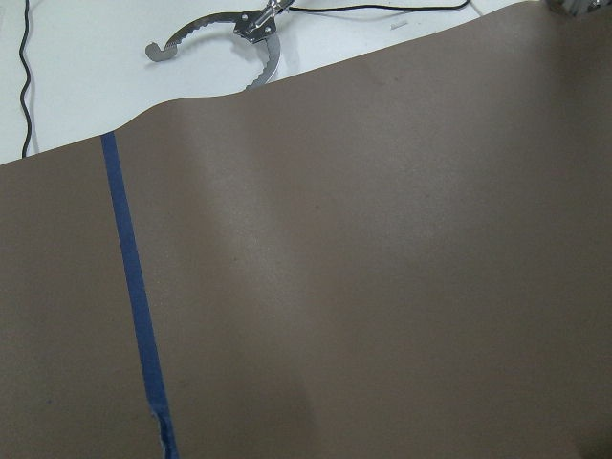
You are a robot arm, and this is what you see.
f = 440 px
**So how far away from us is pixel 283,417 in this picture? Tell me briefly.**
Somewhere near 9.1 inches.

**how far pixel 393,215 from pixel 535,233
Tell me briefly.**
I'd say 3.4 inches.

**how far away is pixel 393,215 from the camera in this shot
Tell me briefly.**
11.1 inches or so.

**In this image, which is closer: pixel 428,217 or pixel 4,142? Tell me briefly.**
Pixel 428,217 is the nearer one.

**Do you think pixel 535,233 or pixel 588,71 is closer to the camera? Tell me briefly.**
Pretty sure it's pixel 535,233.

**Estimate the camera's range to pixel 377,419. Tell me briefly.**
9.0 inches or so.

